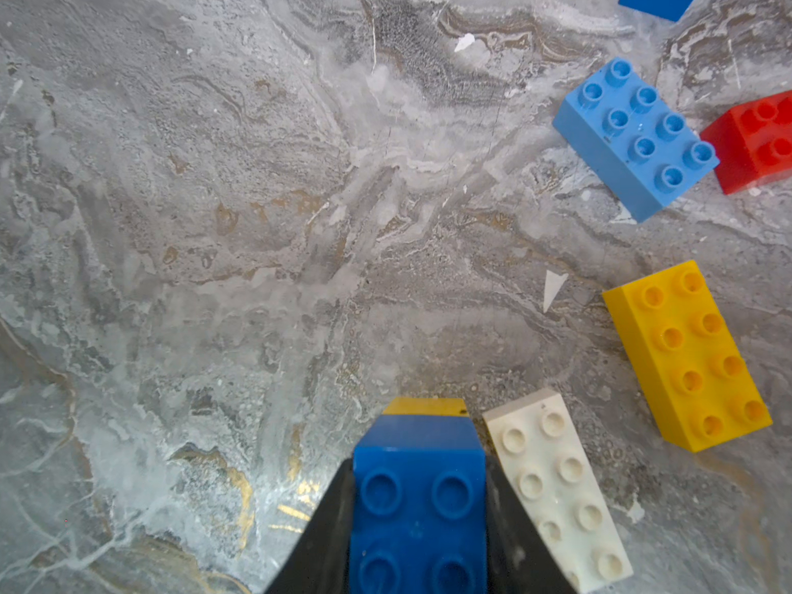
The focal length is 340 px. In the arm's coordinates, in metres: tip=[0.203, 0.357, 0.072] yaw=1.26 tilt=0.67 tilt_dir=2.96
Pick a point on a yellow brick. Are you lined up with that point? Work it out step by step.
Yellow brick: at (690, 367)
Going straight down, the gripper lands at: (423, 479)
Gap right in the image ~ 0.100 m
Gap up in the image ~ 0.028 m
Image right, in the arm's axes = (cos(yaw), sin(yaw)) = (cos(1.26), sin(1.26)) = (0.306, 0.952)
Image up, in the arm's axes = (-sin(yaw), cos(yaw)) = (-0.952, 0.306)
Move = gap right * image right + gap up * image up = 0.100 * (0.306, 0.952) + 0.028 * (-0.952, 0.306) = (0.004, 0.104) m
Goal = tip + move = (0.203, 0.357) + (0.004, 0.104) = (0.207, 0.461) m
Length of the move = sqrt(0.004**2 + 0.104**2) = 0.104 m
Lined up (within 0.02 m)? 0.104 >= 0.02, so no
